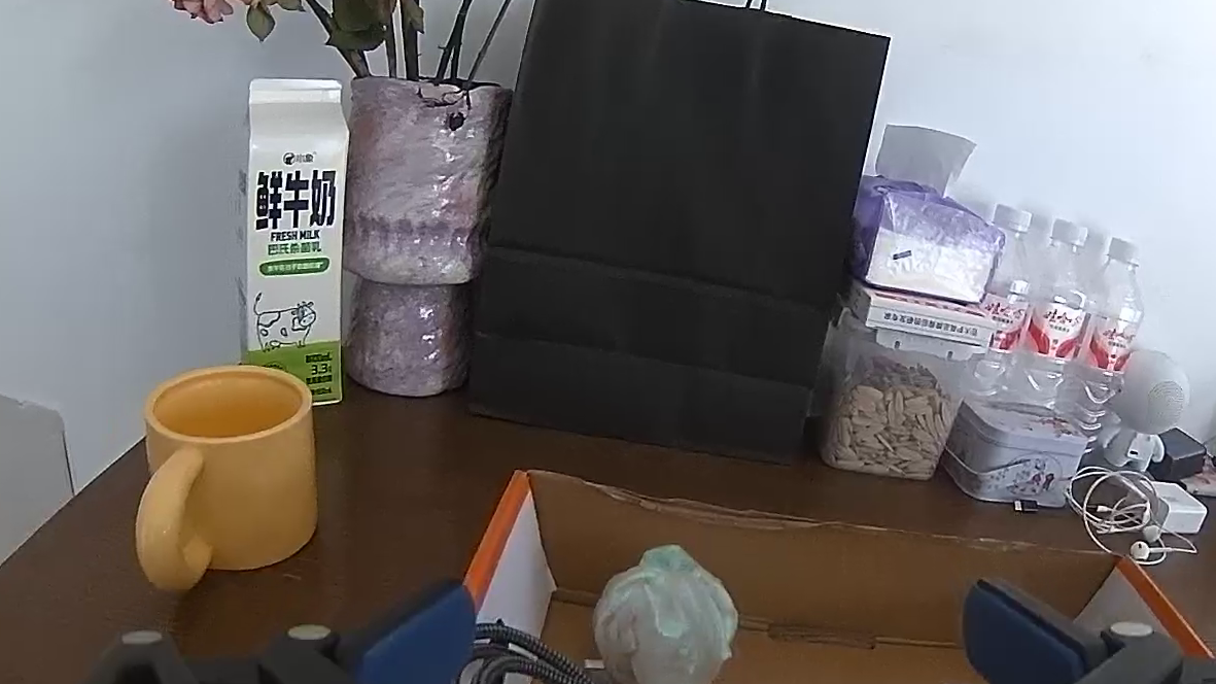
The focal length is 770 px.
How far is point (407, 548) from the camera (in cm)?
39.0
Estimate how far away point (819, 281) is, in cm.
54.2
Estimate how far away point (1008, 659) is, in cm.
11.8
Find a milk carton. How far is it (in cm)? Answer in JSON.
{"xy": [300, 134], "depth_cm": 43.9}
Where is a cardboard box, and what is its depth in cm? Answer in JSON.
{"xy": [848, 631], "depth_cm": 39.0}
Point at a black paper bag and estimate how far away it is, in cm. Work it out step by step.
Pixel: (683, 157)
Endpoints: (508, 130), (854, 198)
Apparent span = √((854 - 508)² + (198 - 130)²) = 353 px
Real span ≈ 24.7 cm
Distance = focal length × real span / apparent span = 770 × 24.7 / 353 = 53.9 cm
